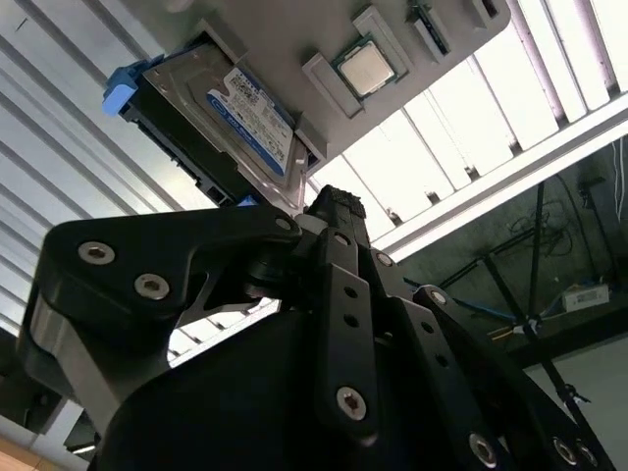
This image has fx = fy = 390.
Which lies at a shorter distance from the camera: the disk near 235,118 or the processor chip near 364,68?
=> The disk.
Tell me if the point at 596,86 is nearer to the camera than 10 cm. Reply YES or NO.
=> NO.
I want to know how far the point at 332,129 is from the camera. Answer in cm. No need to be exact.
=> Around 32 cm.
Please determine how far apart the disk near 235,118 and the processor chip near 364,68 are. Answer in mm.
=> Around 123 mm.
